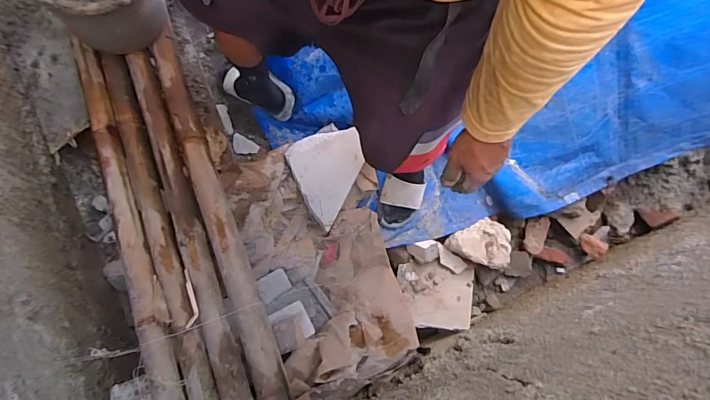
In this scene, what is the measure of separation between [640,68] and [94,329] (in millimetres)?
1429

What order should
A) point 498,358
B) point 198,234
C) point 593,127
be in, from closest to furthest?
point 498,358
point 198,234
point 593,127

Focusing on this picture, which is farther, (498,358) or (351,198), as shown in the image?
(351,198)

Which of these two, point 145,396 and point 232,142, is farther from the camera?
point 232,142

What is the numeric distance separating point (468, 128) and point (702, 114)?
3.460ft

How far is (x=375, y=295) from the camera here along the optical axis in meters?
1.08

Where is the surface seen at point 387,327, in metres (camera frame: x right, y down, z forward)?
(0.077, 0.306, 1.021)

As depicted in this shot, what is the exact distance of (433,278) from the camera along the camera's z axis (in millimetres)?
1110

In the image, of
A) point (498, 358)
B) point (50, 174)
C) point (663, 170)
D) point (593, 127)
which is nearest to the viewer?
point (498, 358)

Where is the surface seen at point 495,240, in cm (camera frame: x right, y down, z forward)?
(36.5, 10.6, 111.0)

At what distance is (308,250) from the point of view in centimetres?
109.6

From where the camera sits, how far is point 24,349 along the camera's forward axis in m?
0.73

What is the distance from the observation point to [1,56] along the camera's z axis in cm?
101.9

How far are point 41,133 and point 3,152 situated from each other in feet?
0.52

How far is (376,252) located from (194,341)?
49.0cm

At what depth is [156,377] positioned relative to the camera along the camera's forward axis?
699mm

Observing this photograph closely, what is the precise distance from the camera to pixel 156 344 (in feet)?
2.36

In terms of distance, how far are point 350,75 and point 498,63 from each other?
29.4 cm

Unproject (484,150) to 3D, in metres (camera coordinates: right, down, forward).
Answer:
(0.153, -0.058, 0.506)

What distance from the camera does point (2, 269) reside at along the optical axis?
2.456 feet

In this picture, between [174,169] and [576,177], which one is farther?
[576,177]

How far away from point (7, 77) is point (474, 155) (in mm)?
1118

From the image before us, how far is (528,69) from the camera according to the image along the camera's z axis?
1.260ft
